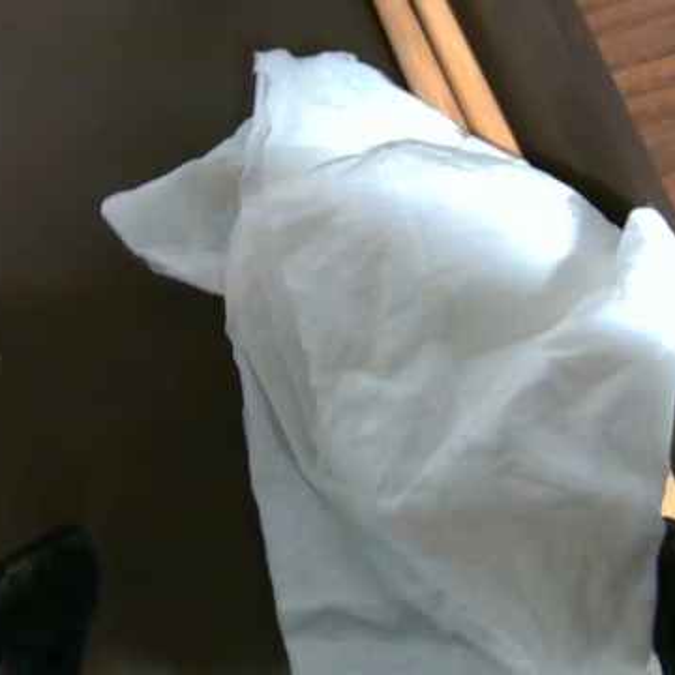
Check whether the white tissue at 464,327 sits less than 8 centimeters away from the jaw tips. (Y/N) Y
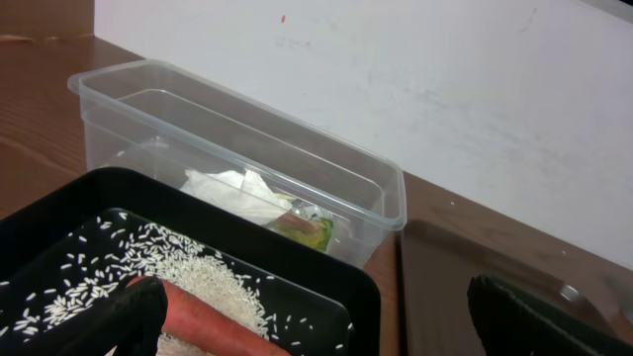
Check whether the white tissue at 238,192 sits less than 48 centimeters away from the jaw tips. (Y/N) Y
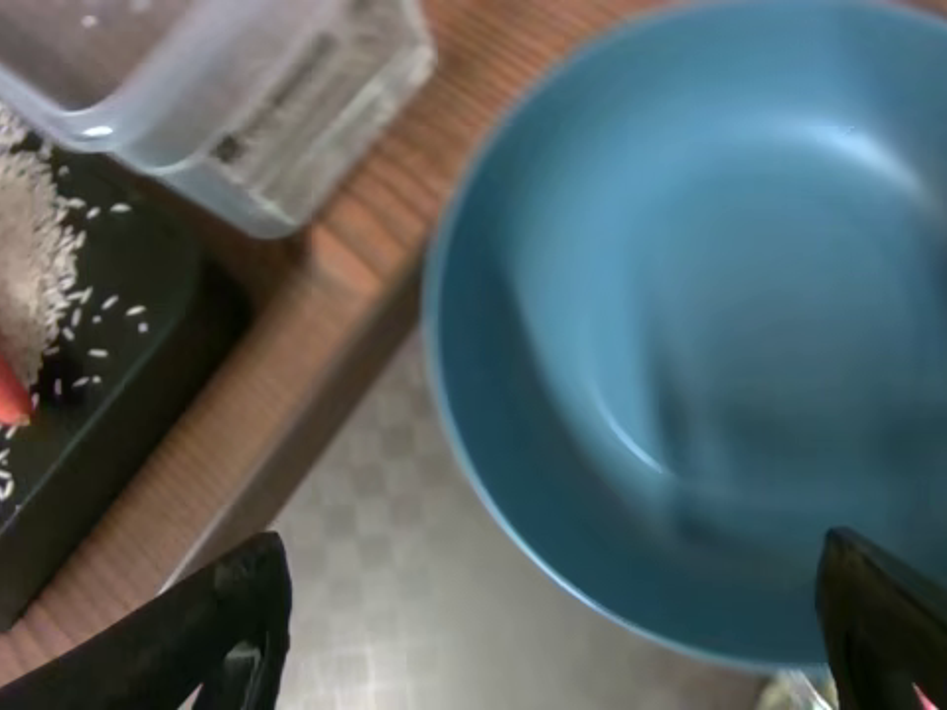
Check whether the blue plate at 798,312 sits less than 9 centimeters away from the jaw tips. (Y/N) N
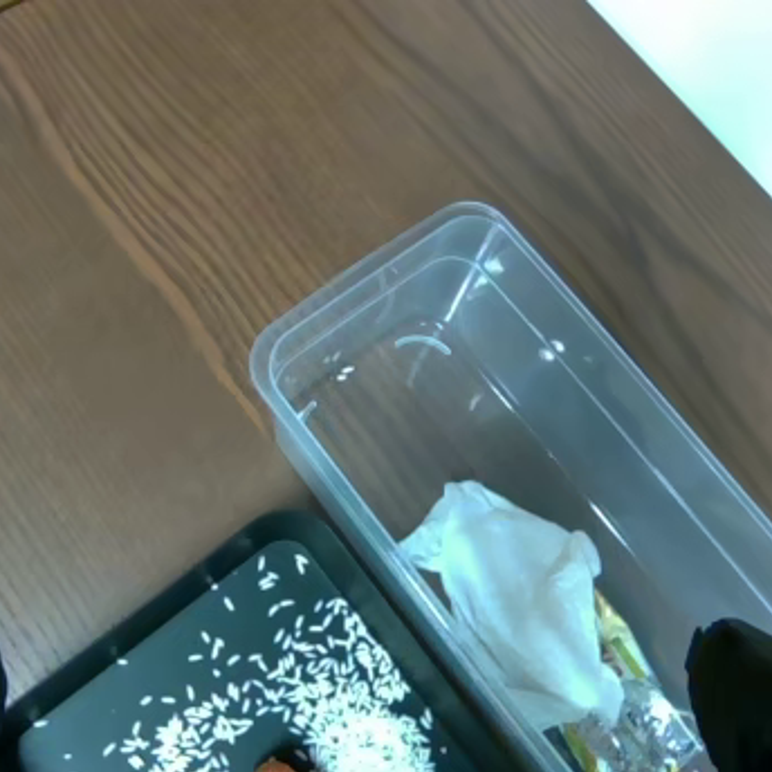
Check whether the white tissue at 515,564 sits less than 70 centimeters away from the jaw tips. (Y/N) Y
